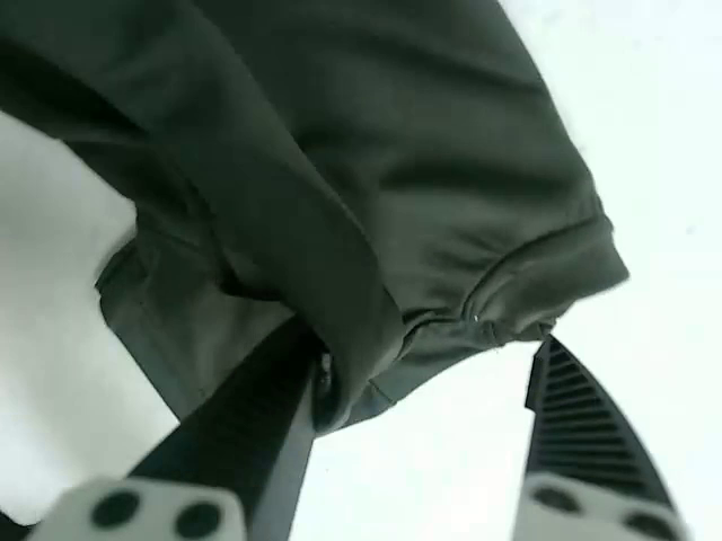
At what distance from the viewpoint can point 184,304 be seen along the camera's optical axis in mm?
211

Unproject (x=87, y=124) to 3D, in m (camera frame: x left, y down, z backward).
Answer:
(0.102, -0.052, -0.182)

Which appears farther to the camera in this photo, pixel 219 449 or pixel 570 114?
pixel 570 114

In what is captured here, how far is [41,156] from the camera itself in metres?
0.20

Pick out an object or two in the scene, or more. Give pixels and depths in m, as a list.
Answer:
- shirt (371,169): 0.188 m

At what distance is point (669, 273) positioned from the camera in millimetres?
218

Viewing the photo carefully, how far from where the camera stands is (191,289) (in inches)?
8.26

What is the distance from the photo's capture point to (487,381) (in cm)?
23.8

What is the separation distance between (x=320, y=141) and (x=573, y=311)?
0.13 m

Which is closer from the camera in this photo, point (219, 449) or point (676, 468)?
point (219, 449)

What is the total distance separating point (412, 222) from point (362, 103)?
4.8 centimetres

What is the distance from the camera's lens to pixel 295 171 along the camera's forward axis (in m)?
0.18

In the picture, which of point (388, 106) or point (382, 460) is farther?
point (382, 460)

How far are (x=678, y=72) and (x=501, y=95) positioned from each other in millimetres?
67

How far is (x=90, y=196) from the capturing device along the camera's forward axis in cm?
20.2

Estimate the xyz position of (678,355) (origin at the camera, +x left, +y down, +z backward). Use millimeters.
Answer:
(-139, 39, -234)

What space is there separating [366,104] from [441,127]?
0.03 meters

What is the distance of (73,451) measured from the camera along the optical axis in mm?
248
